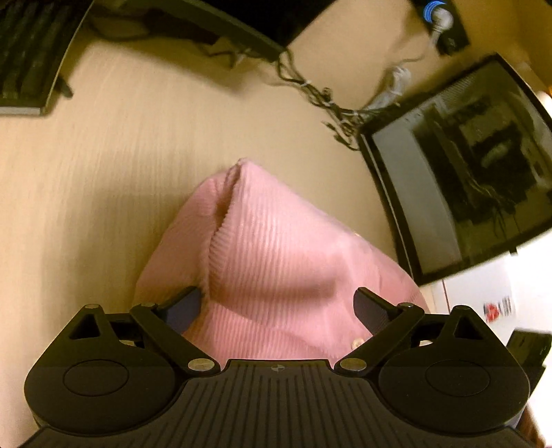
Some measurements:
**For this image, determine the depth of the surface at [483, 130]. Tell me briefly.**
Estimated at 363 millimetres.

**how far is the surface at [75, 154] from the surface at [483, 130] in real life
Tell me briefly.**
About 624 millimetres apart.

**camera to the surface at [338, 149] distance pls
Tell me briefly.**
Roughly 485 millimetres from the viewpoint.

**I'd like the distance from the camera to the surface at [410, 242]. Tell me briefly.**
About 470 millimetres.

